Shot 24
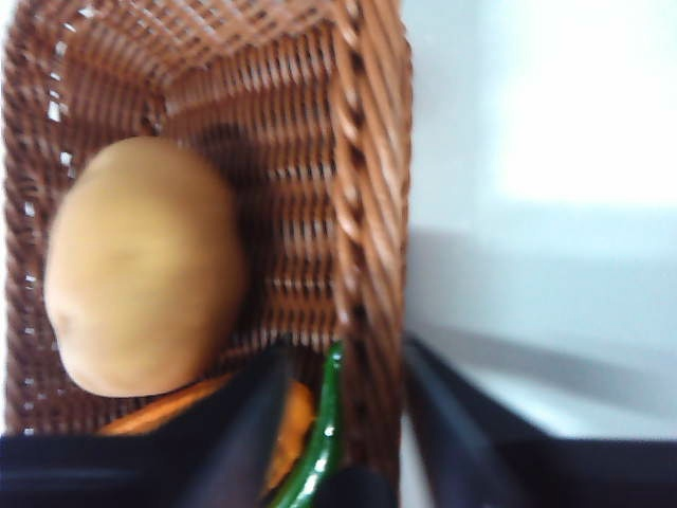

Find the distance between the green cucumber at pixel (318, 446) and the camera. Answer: Roughly 9.8 cm from the viewpoint.
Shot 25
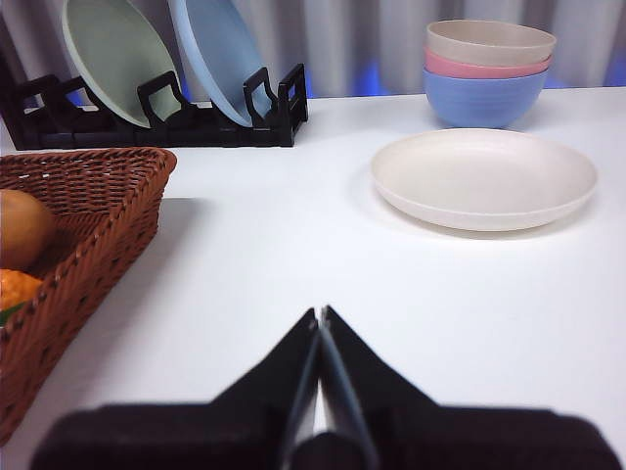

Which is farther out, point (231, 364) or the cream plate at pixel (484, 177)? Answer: The cream plate at pixel (484, 177), by depth.
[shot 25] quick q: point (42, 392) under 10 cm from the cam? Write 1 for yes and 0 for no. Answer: 0
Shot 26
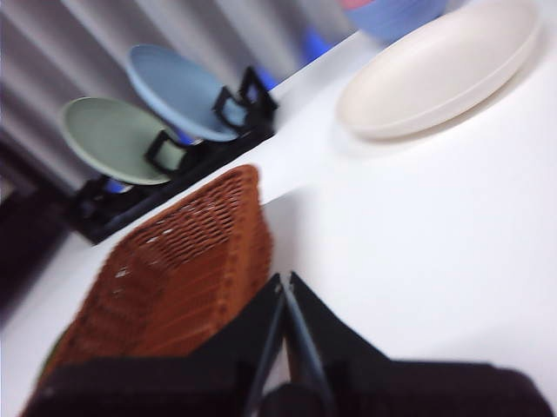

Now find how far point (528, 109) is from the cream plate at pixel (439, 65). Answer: It's about 14.3 cm.
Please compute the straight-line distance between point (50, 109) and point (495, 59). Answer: About 80.0 cm.
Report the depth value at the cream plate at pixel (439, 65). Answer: About 41.3 cm from the camera.
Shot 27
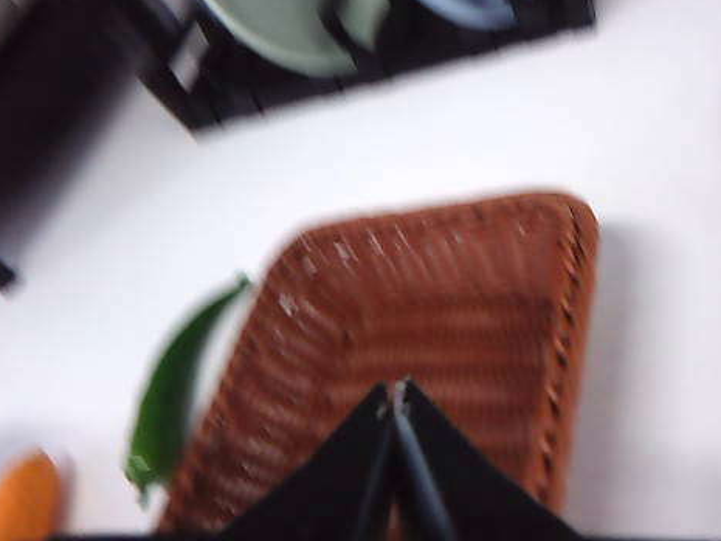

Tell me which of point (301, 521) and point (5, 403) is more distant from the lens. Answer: Looks like point (5, 403).
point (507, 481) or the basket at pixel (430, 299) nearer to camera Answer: Point (507, 481), it seems.
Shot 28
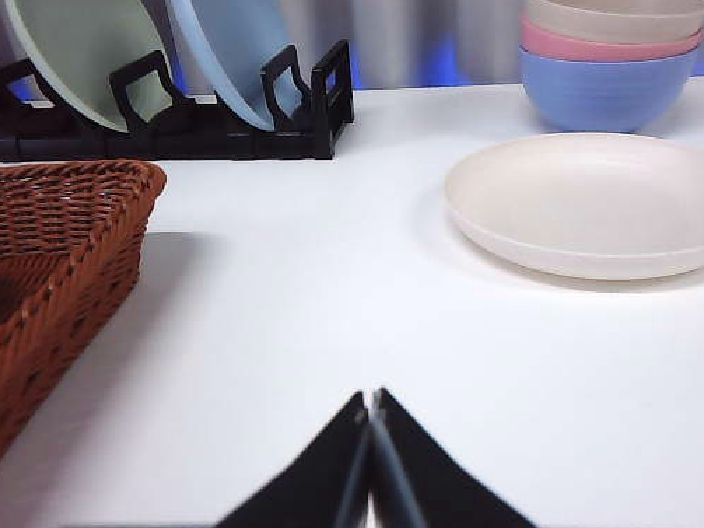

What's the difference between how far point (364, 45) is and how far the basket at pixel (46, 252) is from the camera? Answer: My estimate is 32.3 cm.
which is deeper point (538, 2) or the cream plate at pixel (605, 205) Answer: Point (538, 2), it's more distant.
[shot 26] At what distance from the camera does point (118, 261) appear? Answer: Looks like 39.1 cm.
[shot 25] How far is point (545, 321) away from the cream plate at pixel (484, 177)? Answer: Roughly 19.8 cm.
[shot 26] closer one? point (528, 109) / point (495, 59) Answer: point (528, 109)
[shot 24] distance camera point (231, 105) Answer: Maybe 20.7 cm.
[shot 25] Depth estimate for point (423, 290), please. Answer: Looks like 30.7 cm.
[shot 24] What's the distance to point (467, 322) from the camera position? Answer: That's 15.9 cm.
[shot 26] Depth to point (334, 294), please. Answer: It's about 27.4 cm away.
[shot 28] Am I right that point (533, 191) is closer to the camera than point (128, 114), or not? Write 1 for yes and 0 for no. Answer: 1
